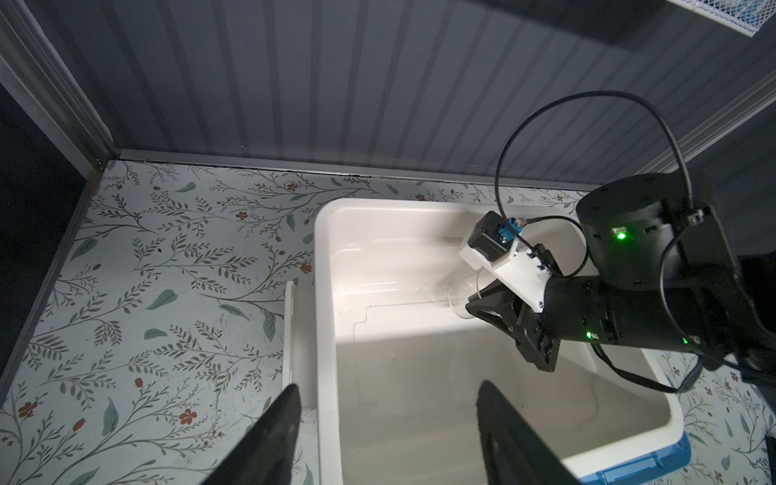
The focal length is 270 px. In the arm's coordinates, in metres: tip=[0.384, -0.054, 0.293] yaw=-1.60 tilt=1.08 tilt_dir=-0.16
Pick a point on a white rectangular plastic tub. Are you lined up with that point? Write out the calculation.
White rectangular plastic tub: at (408, 359)
Where the gripper would land if lowered straight down: (330, 429)
Offset right in the picture ≈ 0.097 m
Offset up in the picture ≈ 0.076 m
Picture right, in the arm's axes = (cos(yaw), sin(yaw)) = (cos(-1.60), sin(-1.60)) = (-0.029, -1.000)
Picture up, in the arm's axes = (-sin(yaw), cos(yaw)) = (1.000, -0.029)
Move = offset right · picture right + offset up · picture up = 0.097 · (-0.029, -1.000) + 0.076 · (1.000, -0.029) = (0.073, -0.099) m
Target = tip + move = (0.384, -0.054) + (0.073, -0.099) = (0.457, -0.153) m
Length of the move = √(0.073² + (-0.099)²) = 0.123 m
Lined up (within 0.02 m)? 0.123 ≥ 0.02, so no
